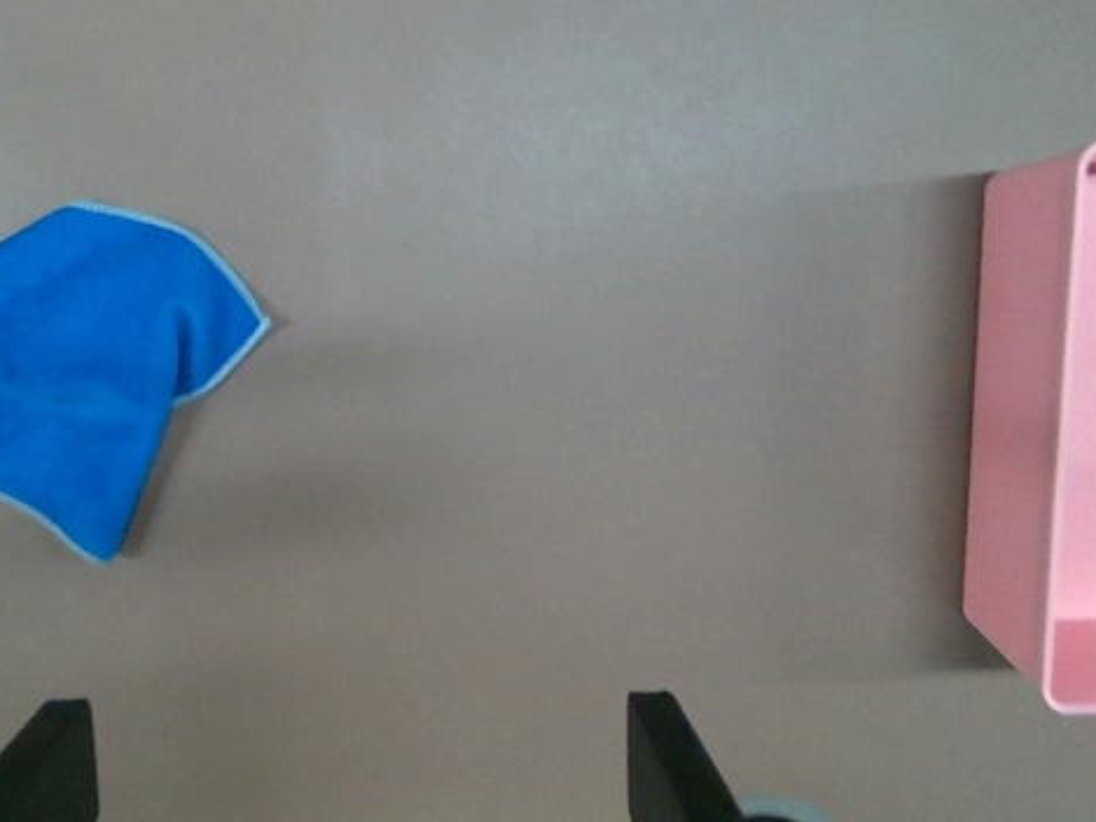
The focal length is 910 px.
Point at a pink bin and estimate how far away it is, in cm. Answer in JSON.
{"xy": [1015, 400], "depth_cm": 53.5}
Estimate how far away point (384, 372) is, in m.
0.597
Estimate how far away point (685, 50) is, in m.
0.556
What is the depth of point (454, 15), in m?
0.558
